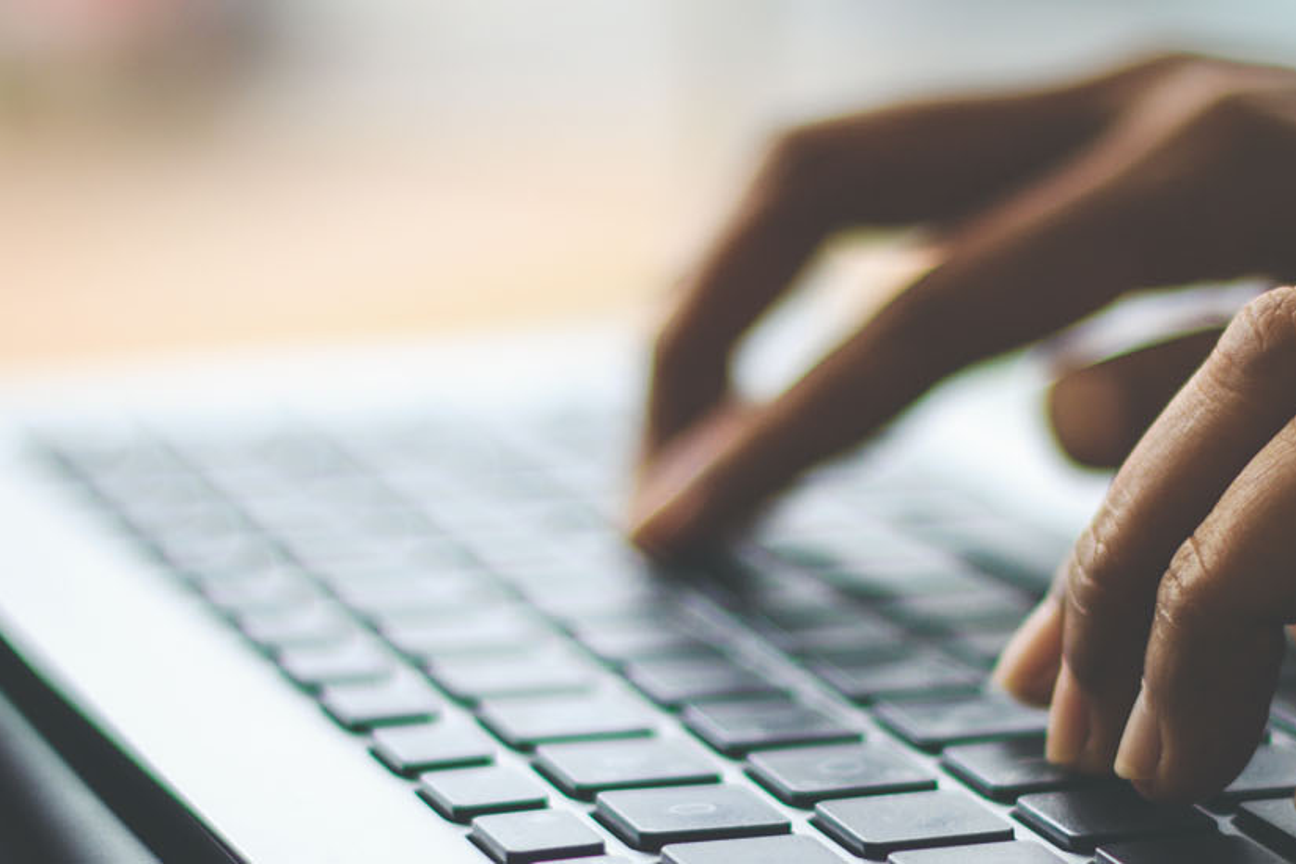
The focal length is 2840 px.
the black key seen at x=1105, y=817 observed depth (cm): 23.6
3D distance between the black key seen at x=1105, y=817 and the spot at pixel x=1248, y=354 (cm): 4.1
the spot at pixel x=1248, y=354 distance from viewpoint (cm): 23.9
